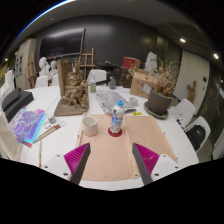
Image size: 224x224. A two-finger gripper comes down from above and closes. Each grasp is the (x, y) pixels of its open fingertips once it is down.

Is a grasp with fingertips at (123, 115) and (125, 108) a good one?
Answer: No

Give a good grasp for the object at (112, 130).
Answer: [[112, 105], [126, 109]]

